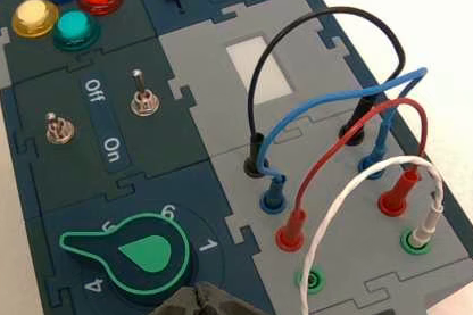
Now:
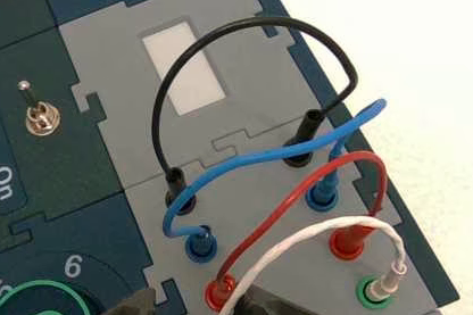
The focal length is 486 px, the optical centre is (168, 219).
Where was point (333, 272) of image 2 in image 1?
[382, 226]
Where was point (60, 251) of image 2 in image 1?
[158, 202]
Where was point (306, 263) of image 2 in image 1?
[360, 220]
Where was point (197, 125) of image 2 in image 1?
[269, 112]
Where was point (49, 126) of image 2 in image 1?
[150, 109]
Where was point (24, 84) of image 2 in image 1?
[137, 72]
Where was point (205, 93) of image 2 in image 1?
[276, 89]
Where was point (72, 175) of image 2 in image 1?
[167, 146]
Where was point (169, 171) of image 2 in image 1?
[254, 134]
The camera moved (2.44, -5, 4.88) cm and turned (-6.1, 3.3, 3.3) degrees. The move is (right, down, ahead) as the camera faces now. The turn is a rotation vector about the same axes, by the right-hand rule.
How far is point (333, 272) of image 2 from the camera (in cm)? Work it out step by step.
Match in image 1: (382, 226)
Lens distortion: small
Without the rotation = (382, 226) rotated by (6.1, -3.3, -3.3) degrees = (349, 163)
Disparity in y = 163 - 272 = -109 px
Pixels from centre = 163 - 219 = -56 px
Depth = (focal length * move down - pixels from centre * move ahead) / disparity = (486 * (-5) - (-56) * 4.88) / (-109) = (-2430 - (-273.28)) / (-109) = -2156.72 / (-109) = 19.8 cm
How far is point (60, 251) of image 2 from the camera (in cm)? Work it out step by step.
Match in image 1: (158, 202)
Lens distortion: small
Without the rotation = (158, 202) rotated by (6.1, -3.3, -3.3) degrees = (127, 151)
Disparity in y = 151 - 251 = -100 px
Pixels from centre = 151 - 219 = -68 px
Depth = (focal length * move down - pixels from centre * move ahead) / disparity = (486 * (-5) - (-68) * 4.88) / (-100) = (-2430 - (-331.84)) / (-100) = -2098.16 / (-100) = 21.0 cm
